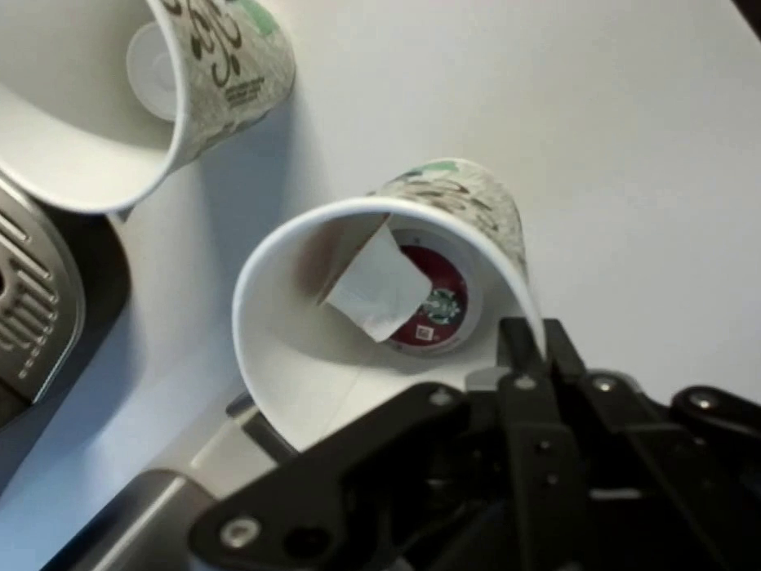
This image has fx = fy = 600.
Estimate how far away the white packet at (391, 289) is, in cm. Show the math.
Actual size ≈ 2.9 cm
Edge pixels: (353, 259), (417, 310)
Size in pixels = sqrt((417 - 353)^2 + (310 - 259)^2) = 82 px
Distance = focal length * actual size / size in pixels = 600 * 2.9 / 82 = 21.2 cm
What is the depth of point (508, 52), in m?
0.254
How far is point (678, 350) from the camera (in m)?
0.289
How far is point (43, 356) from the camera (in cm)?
33.8
